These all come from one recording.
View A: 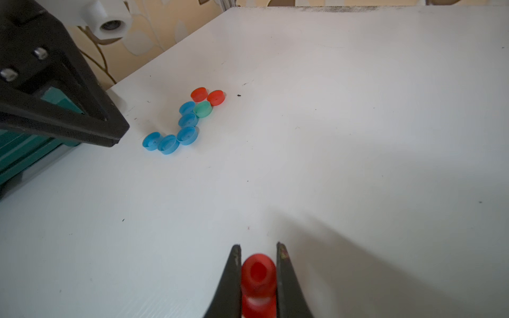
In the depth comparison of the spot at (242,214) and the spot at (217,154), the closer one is the spot at (242,214).
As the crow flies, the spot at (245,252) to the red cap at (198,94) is 23 centimeters.
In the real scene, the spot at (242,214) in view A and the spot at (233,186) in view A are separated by 3 centimeters, point to point.
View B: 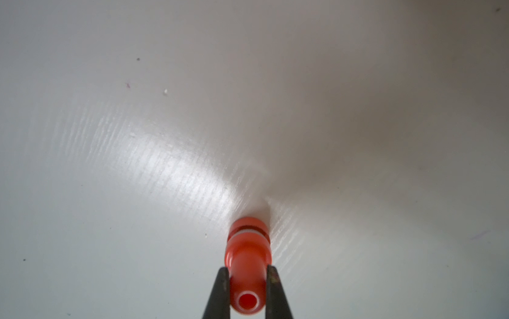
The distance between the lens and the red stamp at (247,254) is 9 centimeters.
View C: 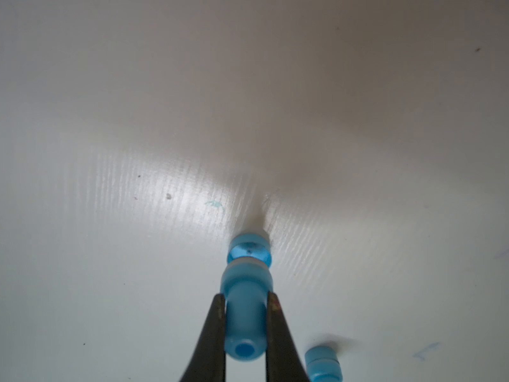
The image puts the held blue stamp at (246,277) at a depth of 10 centimeters.
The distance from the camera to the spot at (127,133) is 10 centimeters.
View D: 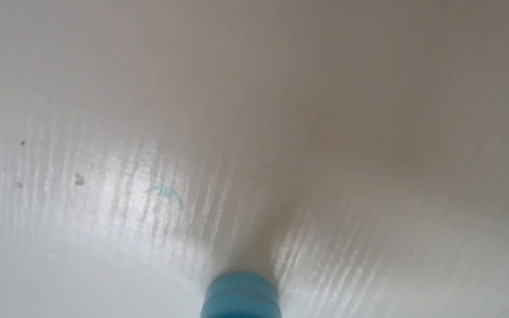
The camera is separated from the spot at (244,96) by 9 centimeters.
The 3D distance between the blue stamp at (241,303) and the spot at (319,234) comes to 3 centimeters.
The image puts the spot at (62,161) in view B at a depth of 10 centimeters.
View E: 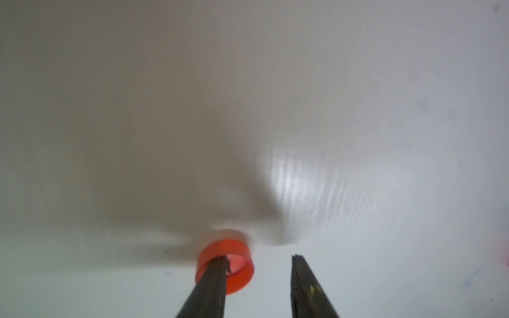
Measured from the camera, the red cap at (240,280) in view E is 10 centimeters away.
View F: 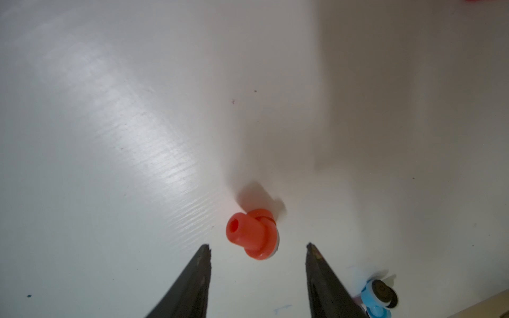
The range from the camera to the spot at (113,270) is 13 centimeters.
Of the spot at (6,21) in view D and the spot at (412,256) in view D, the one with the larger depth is the spot at (412,256) in view D.
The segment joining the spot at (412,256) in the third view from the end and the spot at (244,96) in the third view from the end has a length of 7 centimeters.
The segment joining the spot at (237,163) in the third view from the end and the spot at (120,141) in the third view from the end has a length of 3 centimeters.
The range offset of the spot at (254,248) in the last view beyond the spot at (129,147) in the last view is 2 centimeters.
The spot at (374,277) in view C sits 15 centimeters from the camera.
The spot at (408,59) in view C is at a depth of 9 centimeters.
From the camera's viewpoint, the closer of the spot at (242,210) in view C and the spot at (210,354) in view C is the spot at (210,354) in view C.
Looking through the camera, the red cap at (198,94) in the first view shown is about 29 centimeters away.
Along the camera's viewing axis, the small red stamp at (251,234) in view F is 11 centimeters out.
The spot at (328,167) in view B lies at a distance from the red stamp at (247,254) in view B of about 6 centimeters.
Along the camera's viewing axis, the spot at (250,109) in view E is 7 centimeters out.
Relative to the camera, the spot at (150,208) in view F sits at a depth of 12 centimeters.
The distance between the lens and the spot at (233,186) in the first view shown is 18 centimeters.
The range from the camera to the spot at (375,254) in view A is 12 centimeters.
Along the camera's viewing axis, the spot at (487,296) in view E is 20 centimeters out.
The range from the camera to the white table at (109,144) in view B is 10 centimeters.
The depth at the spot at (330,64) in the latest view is 10 centimeters.
